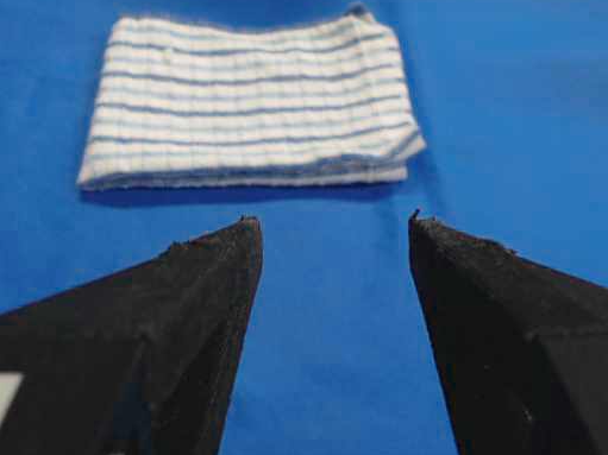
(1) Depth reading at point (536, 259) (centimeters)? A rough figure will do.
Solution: 39cm
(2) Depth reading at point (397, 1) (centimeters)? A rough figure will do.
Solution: 55cm
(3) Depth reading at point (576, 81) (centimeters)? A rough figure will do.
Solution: 50cm
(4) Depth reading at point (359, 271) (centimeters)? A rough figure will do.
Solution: 38cm
